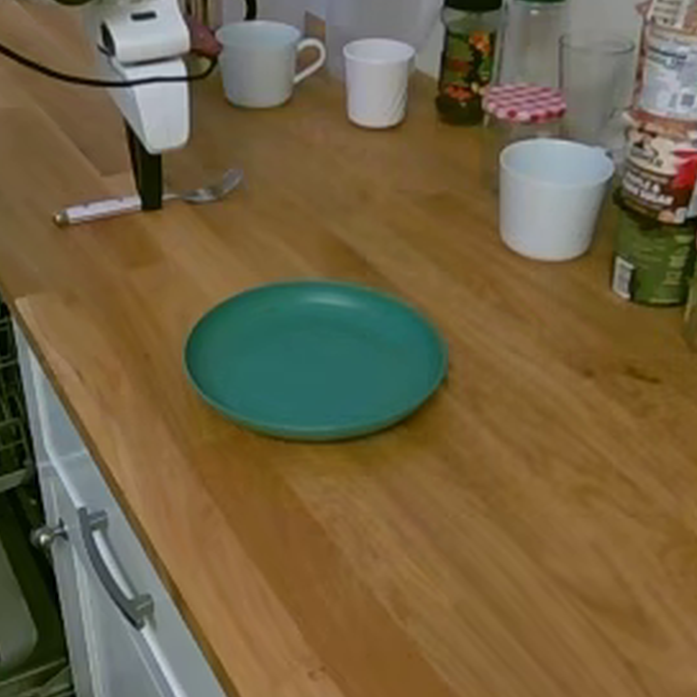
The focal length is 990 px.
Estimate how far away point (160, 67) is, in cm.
82.3
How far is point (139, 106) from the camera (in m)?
0.82
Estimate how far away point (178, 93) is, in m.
0.83
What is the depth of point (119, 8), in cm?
82.9
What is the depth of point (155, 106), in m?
0.83
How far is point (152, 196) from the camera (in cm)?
96.4
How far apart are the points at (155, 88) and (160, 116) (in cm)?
2.4
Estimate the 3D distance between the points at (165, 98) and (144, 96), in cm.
1.8
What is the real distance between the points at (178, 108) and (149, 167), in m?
0.12
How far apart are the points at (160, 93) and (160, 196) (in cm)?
16.0
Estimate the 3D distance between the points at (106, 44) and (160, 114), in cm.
7.4
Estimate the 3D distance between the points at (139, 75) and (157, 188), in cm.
16.1
